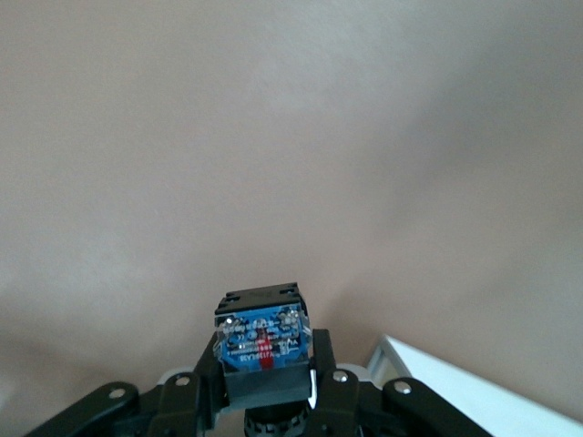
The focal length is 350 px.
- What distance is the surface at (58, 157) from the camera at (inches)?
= 13.3
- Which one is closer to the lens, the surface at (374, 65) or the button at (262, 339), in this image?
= button at (262, 339)
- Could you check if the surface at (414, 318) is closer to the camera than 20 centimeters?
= no
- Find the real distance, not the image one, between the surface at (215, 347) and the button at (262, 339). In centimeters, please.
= 2.4
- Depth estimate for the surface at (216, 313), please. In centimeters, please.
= 13.2
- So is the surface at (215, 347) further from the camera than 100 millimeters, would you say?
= yes
